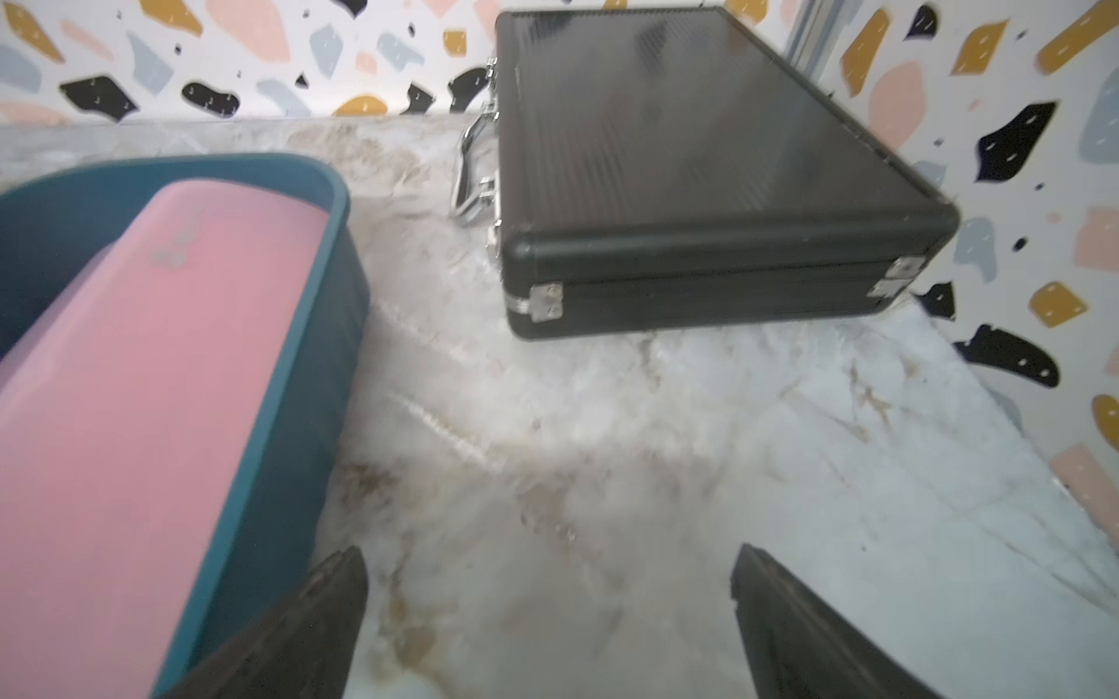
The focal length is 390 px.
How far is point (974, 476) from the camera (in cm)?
17.1
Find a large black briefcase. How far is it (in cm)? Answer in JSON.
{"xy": [693, 195], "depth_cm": 17.7}
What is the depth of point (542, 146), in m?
0.20
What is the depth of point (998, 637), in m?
0.14
